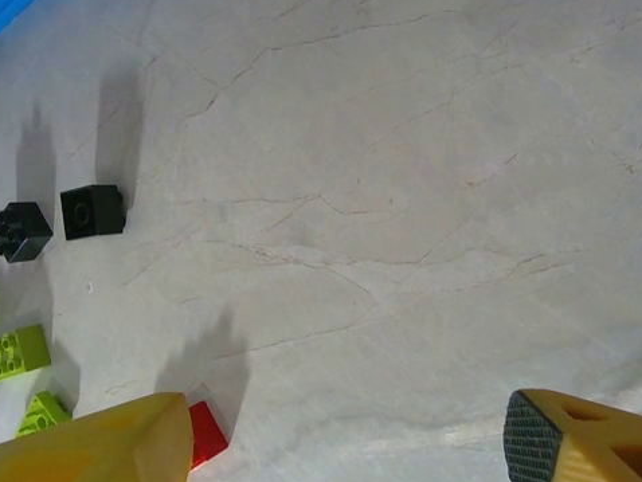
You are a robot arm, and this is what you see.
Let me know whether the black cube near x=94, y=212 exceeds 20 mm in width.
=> Yes
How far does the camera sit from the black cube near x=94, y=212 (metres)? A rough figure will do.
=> Roughly 0.32 m
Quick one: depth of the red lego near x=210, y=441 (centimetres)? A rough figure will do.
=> Roughly 31 cm
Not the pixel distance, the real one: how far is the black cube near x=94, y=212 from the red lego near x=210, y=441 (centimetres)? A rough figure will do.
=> Roughly 15 cm
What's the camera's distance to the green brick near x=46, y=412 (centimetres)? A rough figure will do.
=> Roughly 37 cm
